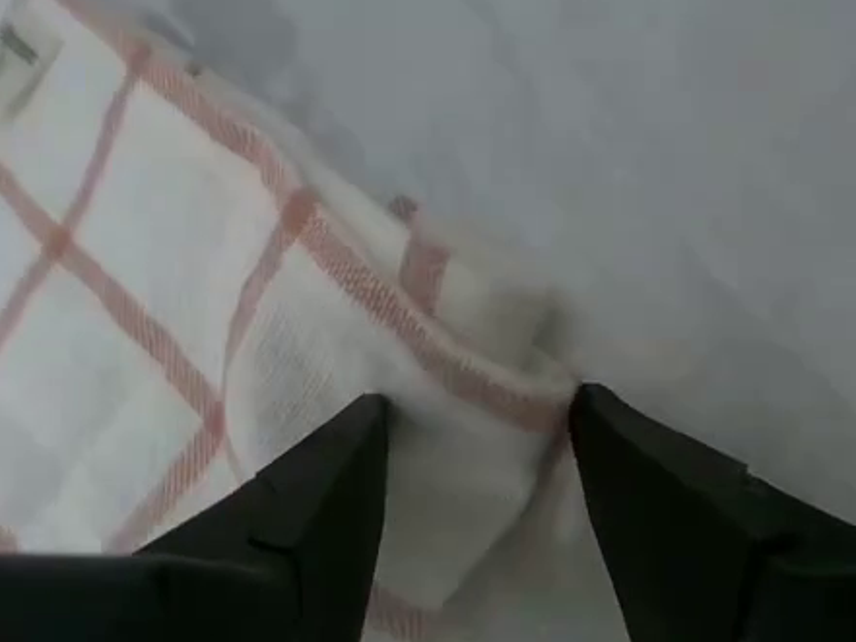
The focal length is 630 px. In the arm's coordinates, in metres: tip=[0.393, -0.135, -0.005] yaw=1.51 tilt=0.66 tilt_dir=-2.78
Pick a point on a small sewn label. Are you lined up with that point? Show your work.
Small sewn label: at (6, 64)
Going straight down, the gripper lands at: (490, 432)
Error right in the image ≈ -0.119 m
Error up in the image ≈ 0.093 m
Image right, in the arm's axes = (cos(yaw), sin(yaw)) = (cos(1.51), sin(1.51)) = (0.061, 0.998)
Image up, in the arm's axes = (-sin(yaw), cos(yaw)) = (-0.998, 0.061)
Move = error right × image right + error up × image up = -0.119 × (0.061, 0.998) + 0.093 × (-0.998, 0.061) = (-0.100, -0.113) m
New position = tip + move = (0.393, -0.135) + (-0.100, -0.113) = (0.293, -0.248) m
Distance to move = √((-0.100)² + (-0.113)²) = 0.151 m
Lined up (within 0.02 m)? 0.151 ≥ 0.02, so no
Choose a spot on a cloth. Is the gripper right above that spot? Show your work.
Cloth: at (113, 293)
Going straight down, the gripper lands at: (490, 432)
Error right in the image ≈ -0.080 m
Error up in the image ≈ 0.030 m
Image right, in the arm's axes = (cos(yaw), sin(yaw)) = (cos(1.51), sin(1.51)) = (0.061, 0.998)
Image up, in the arm's axes = (-sin(yaw), cos(yaw)) = (-0.998, 0.061)
Move = error right × image right + error up × image up = -0.080 × (0.061, 0.998) + 0.030 × (-0.998, 0.061) = (-0.035, -0.078) m
New position = tip + move = (0.393, -0.135) + (-0.035, -0.078) = (0.358, -0.213) m
Distance to move = √((-0.035)² + (-0.078)²) = 0.085 m
Lined up (within 0.02 m)? 0.085 ≥ 0.02, so no
